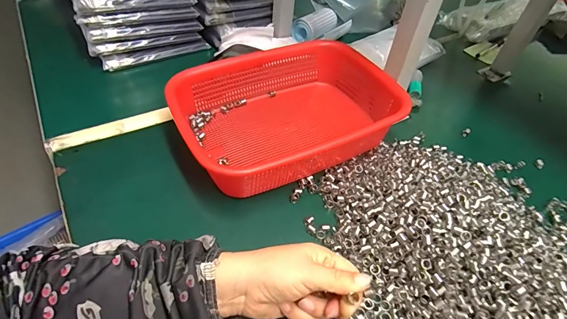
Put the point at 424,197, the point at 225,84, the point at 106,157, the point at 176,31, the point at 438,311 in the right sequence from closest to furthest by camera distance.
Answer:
1. the point at 438,311
2. the point at 424,197
3. the point at 106,157
4. the point at 225,84
5. the point at 176,31

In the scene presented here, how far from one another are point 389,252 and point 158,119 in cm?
36.5

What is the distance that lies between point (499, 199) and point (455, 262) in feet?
0.501

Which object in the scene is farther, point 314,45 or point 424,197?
point 314,45

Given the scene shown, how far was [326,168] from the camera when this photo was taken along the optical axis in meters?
0.440

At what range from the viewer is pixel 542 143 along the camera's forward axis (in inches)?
22.98

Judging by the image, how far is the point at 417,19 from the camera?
16.27 inches

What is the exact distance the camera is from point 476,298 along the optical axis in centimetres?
31.1

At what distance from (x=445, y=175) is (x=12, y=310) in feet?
1.460

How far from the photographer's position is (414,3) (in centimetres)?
40.6

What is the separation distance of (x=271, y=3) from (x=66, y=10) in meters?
0.540

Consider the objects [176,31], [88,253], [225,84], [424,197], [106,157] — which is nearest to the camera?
[88,253]

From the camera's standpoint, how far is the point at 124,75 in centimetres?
61.1

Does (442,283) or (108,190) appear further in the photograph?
(108,190)

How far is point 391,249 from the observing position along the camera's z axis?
35.1 centimetres

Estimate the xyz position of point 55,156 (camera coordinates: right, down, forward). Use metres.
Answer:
(-0.291, -0.003, 0.432)

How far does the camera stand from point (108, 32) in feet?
1.836

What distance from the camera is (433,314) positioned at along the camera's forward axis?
0.317 metres

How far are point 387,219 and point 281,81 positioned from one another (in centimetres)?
28.8

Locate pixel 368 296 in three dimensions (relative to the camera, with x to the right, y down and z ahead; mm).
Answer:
(83, 133, 329)

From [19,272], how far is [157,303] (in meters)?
0.103

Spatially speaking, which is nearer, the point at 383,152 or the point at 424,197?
the point at 424,197

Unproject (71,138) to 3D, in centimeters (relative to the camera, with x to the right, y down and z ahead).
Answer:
(-28.5, -2.8, 45.6)
